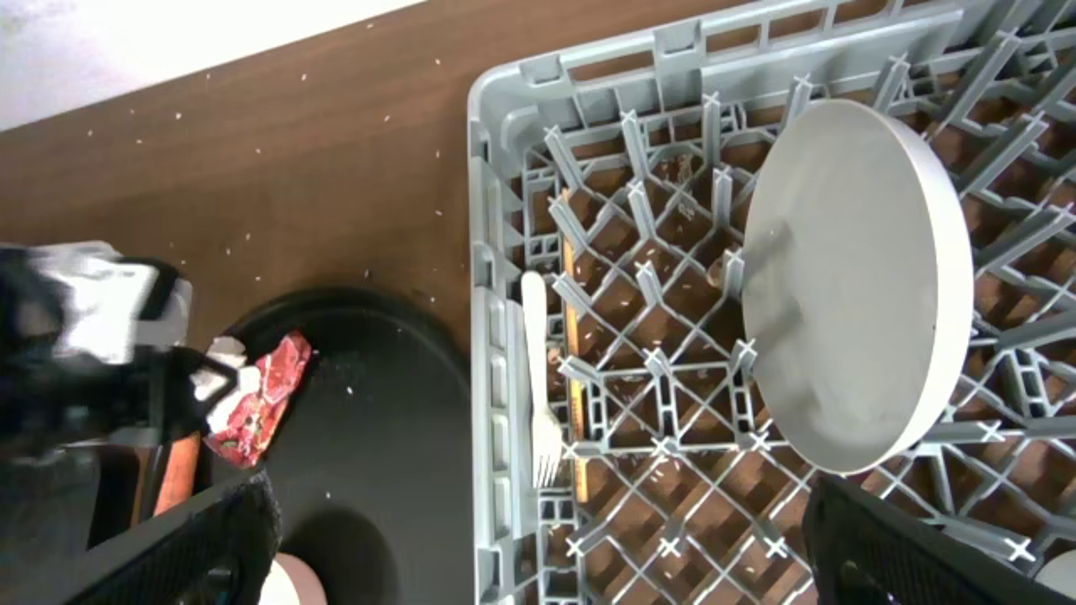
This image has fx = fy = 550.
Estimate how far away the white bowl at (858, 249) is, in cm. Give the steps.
Actual span ≈ 16.7 cm
Opposite edges: (858, 103), (858, 471)
Span in the image = 471 - 103 = 368 px
Distance = focal length · actual span / span in the image = 550 · 16.7 / 368 = 25.0 cm
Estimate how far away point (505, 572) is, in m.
0.329
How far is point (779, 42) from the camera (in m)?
0.382
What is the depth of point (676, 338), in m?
0.399
